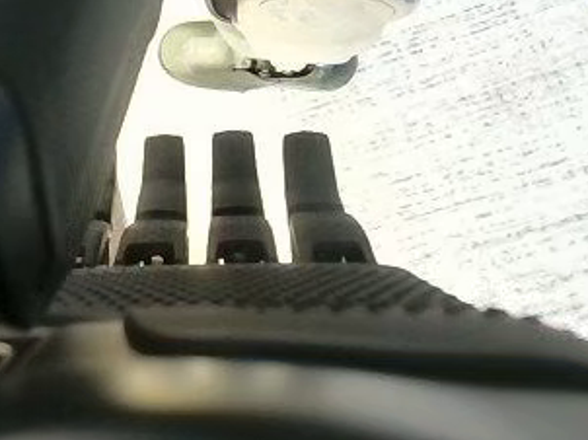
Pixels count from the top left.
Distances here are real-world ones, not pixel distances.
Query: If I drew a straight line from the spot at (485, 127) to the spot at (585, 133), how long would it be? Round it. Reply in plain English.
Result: The distance from the spot at (485, 127) to the spot at (585, 133) is 3 in.
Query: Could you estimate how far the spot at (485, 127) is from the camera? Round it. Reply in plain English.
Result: In camera coordinates, the spot at (485, 127) has a depth of 25 in.
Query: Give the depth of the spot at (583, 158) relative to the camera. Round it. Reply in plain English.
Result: Looking through the camera, the spot at (583, 158) is about 25 in away.
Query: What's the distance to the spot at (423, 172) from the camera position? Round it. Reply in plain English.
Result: The range from the camera to the spot at (423, 172) is 25 in.
